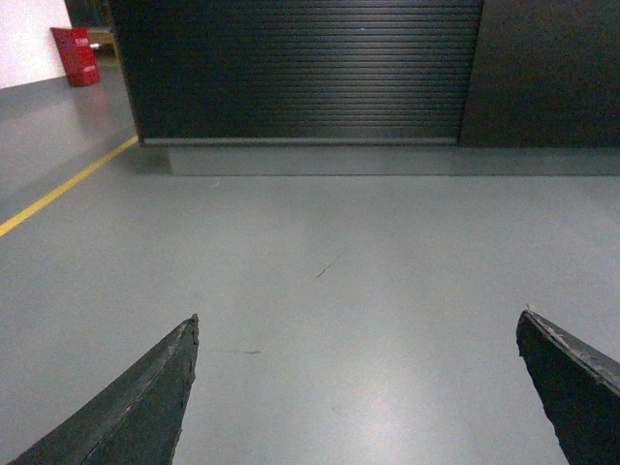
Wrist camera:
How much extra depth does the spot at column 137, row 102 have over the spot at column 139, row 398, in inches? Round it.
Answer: 62 in
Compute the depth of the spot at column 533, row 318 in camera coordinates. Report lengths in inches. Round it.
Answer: 4 in
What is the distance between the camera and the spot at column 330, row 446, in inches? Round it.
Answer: 27 in
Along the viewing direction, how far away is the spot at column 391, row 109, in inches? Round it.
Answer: 62 in
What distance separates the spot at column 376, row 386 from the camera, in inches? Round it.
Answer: 31 in
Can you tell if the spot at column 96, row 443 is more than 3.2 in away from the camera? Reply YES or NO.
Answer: NO
